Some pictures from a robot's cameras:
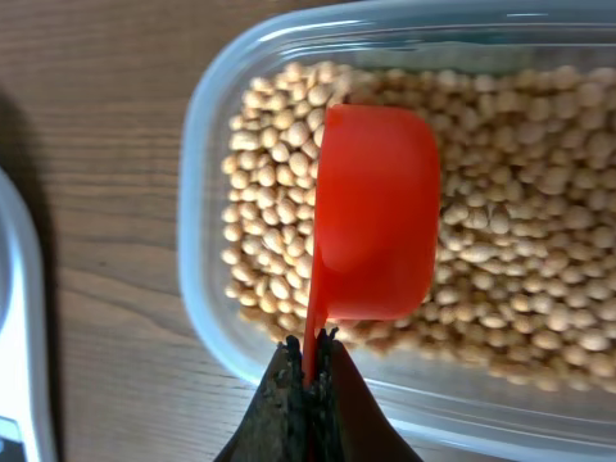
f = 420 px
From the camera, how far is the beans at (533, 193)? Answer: Its depth is about 0.125 meters.
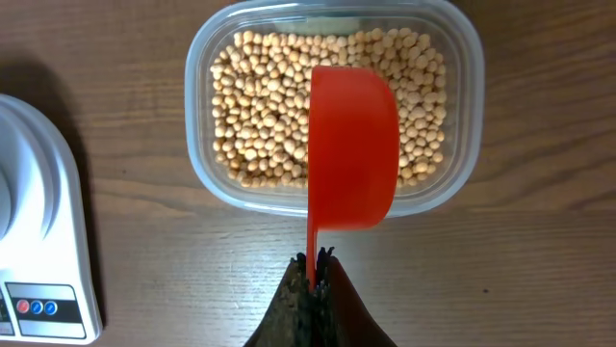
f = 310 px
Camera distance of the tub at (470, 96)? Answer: 0.160 meters or so.
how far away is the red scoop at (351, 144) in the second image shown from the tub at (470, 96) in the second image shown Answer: Roughly 0.105 meters in a straight line.
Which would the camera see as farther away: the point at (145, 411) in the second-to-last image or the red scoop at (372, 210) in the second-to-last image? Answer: The point at (145, 411) in the second-to-last image is farther.
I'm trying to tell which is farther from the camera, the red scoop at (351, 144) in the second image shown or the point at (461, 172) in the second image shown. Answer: The point at (461, 172) in the second image shown is deeper.
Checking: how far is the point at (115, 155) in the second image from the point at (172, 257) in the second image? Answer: It comes to 0.100 meters.
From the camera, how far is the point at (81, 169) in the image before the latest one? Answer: The depth is 0.230 meters.
